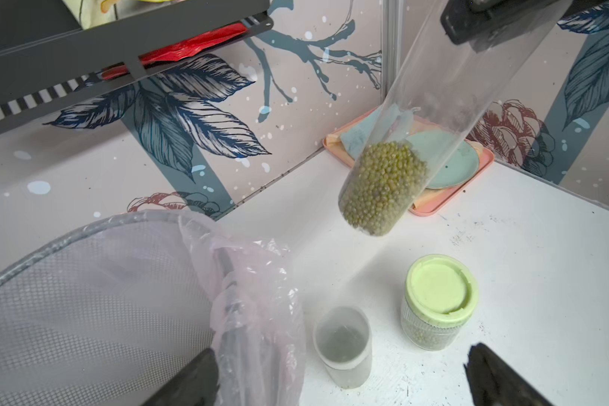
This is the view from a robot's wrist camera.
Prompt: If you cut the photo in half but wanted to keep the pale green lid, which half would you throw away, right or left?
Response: left

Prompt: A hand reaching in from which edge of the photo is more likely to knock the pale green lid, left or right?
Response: right

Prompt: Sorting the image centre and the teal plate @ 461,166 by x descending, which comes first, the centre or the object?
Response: the object

